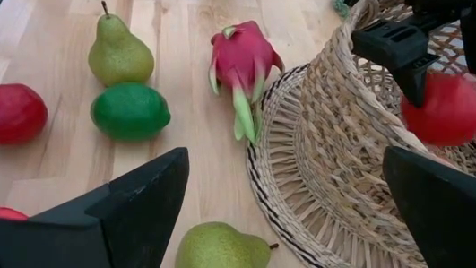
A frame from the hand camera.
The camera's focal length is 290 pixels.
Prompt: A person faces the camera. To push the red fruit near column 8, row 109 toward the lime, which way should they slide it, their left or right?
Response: left

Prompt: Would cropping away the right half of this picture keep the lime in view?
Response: yes

